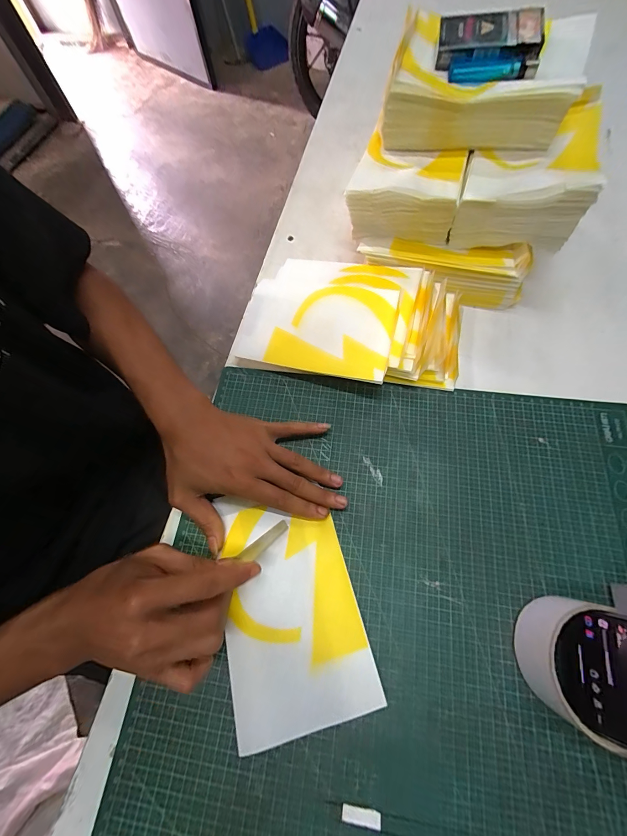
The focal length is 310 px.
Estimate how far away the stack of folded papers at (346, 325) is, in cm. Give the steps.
Edge pixels: (243, 315), (459, 336)
Physical size ≈ 25.5 cm
Size in pixels = √((459 - 243)² + (336 - 315)²) = 217 px
Depth = focal length · physical size / size in pixels = 310 · 25.5 / 217 = 36.4 cm
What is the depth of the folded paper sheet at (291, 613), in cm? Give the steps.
Edge pixels: (224, 499), (252, 755)
Physical size ≈ 22.5 cm
Size in pixels = √((252 - 224)² + (755 - 499)²) = 258 px
Depth = focal length · physical size / size in pixels = 310 · 22.5 / 258 = 27.0 cm
